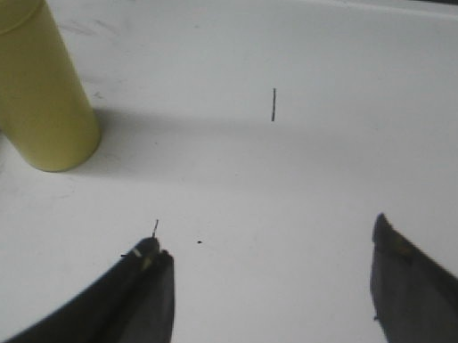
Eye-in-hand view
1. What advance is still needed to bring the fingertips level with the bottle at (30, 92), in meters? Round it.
0.17 m
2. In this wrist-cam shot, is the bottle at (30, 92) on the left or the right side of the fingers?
Left
